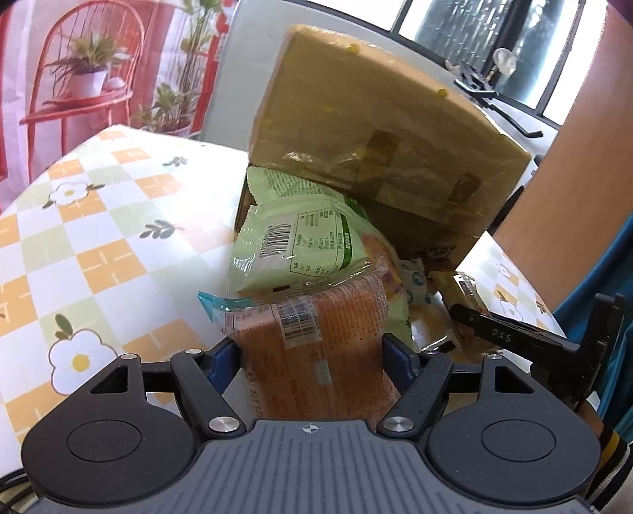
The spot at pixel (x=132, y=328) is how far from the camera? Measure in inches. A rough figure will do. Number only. 7
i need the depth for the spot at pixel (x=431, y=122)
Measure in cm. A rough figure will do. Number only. 22
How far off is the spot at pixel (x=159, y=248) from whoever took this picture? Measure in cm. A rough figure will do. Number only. 25
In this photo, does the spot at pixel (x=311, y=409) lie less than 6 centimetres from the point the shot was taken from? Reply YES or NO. NO
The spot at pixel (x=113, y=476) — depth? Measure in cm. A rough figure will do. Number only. 4
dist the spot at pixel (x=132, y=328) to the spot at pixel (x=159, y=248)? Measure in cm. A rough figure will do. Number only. 9
